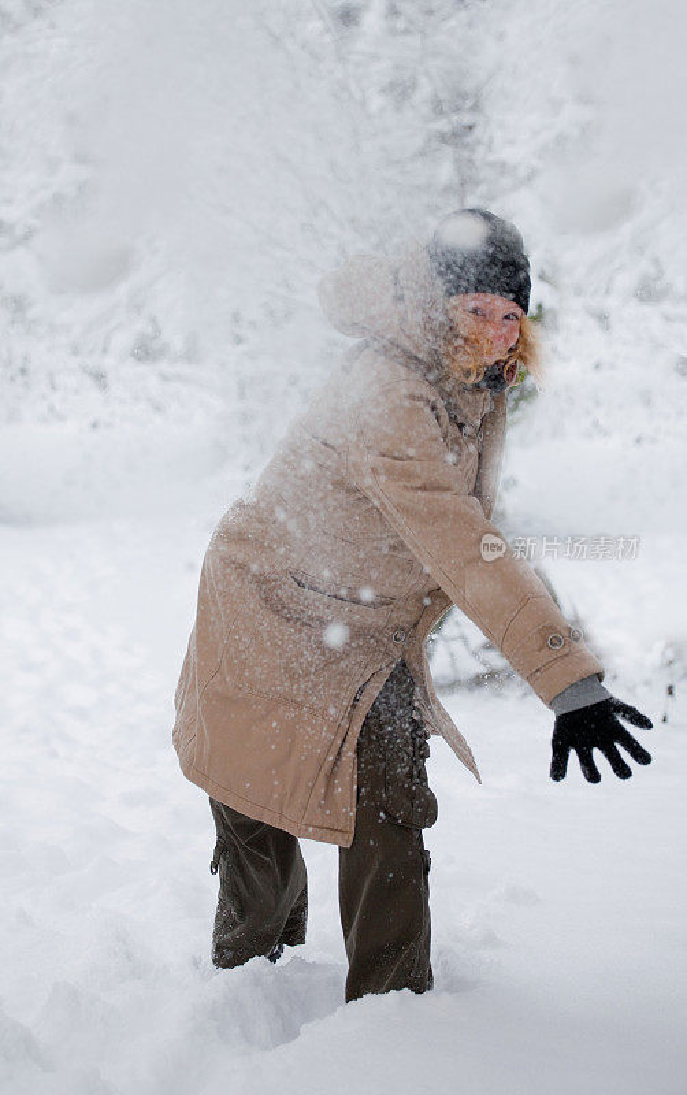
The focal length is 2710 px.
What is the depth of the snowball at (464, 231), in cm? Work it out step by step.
Edges: (435, 232), (488, 231)
True span ≈ 9.3 cm
Apparent span = √((488 - 435)² + (232 - 231)²) = 53 px
Depth = focal length × true span / apparent span = 2710 × 9.3 / 53 = 475.5 cm
